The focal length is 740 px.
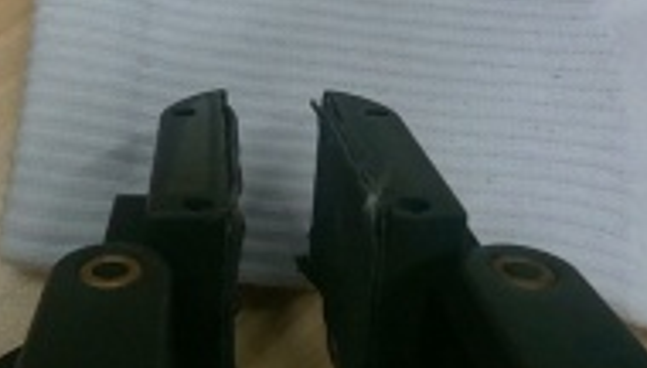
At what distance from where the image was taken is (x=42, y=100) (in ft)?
0.379

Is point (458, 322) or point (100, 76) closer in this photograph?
point (458, 322)

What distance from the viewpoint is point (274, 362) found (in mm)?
113

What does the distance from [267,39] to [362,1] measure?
1.8cm

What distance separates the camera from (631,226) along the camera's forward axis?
125 mm

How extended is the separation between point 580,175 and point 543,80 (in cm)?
1.7

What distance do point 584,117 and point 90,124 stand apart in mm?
81

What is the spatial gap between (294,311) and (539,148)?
48 millimetres

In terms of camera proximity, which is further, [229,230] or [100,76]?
[100,76]

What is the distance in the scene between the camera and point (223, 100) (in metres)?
0.095

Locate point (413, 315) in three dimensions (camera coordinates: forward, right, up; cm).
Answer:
(7.9, 0.9, -1.3)

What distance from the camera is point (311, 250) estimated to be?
0.353 ft

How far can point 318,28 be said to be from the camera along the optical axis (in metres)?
0.129

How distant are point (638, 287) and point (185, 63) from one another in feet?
0.261

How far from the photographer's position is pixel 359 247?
0.082 meters

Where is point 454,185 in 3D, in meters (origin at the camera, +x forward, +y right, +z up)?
(0.123, 0.020, 0.000)

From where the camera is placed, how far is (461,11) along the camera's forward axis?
133 mm

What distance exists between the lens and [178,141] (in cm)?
8.6

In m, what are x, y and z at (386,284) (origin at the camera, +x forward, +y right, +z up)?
(0.078, 0.006, -0.010)

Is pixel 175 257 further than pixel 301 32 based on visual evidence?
No

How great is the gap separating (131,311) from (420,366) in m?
0.032
